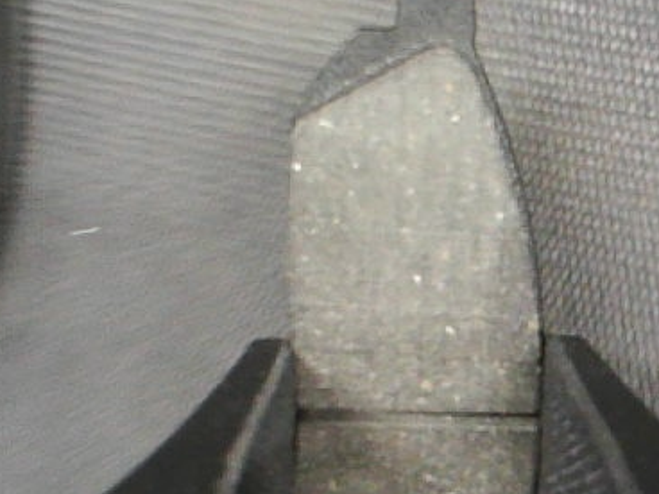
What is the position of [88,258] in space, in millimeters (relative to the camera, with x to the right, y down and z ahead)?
(-48, 2, 185)

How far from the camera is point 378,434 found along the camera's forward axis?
11.9 centimetres

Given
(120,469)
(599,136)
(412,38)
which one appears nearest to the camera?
(412,38)

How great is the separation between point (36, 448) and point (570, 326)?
4.44 inches

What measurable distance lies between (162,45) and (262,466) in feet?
0.329

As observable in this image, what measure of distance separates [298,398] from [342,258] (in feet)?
0.063

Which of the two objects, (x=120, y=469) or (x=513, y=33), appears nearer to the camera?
(x=513, y=33)

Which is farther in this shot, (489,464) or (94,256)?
(94,256)

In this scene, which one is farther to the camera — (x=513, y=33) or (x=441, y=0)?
(x=513, y=33)

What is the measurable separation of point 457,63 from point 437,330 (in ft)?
0.115

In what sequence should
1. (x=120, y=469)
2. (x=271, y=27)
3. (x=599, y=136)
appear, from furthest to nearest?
(x=120, y=469) > (x=271, y=27) > (x=599, y=136)

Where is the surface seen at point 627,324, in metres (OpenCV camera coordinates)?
(0.050, 0.013, 0.147)

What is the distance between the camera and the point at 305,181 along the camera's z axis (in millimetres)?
115

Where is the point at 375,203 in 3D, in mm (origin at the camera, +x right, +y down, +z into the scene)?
(6, -6, 115)

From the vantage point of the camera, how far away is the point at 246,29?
167 mm

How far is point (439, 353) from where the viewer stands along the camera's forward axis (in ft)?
0.385

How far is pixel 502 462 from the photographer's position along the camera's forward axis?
0.388 ft

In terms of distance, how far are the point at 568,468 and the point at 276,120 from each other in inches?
3.51

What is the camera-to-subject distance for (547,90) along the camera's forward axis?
14.7 cm

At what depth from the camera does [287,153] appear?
166 mm

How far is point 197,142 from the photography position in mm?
173

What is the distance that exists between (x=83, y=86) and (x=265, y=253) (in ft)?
0.166

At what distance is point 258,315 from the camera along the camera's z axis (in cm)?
17.2
